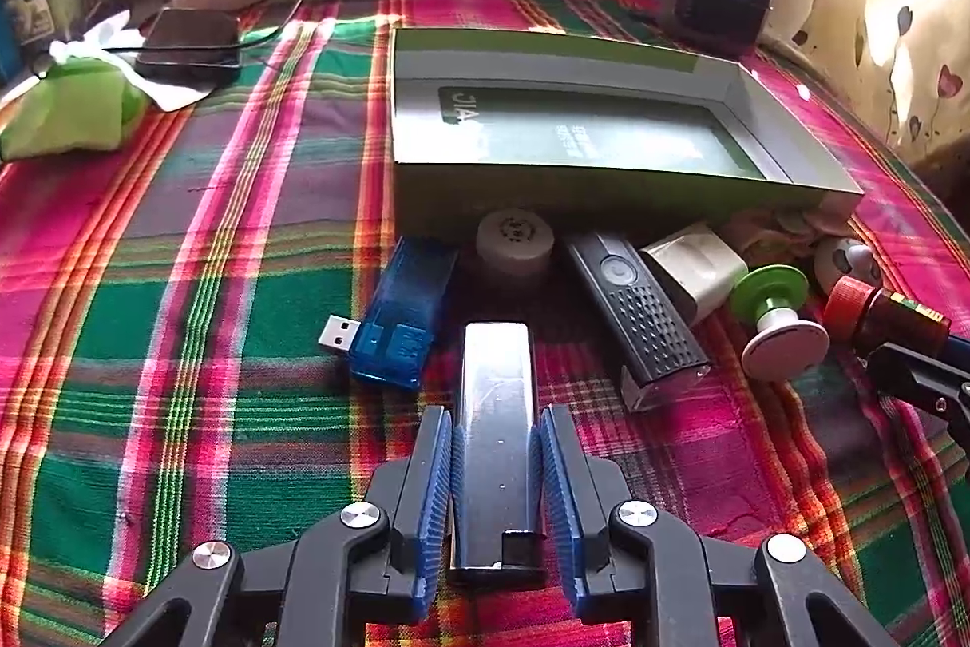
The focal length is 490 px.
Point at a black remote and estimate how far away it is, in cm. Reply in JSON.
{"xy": [633, 316], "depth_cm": 15.0}
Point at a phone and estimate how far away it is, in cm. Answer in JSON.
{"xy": [190, 45], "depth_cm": 26.5}
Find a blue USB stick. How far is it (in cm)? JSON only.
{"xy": [397, 324], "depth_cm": 14.7}
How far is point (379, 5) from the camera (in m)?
0.386
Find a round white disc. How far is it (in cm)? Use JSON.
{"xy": [515, 238], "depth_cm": 17.1}
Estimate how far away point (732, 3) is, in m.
0.382
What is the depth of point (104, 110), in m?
0.195
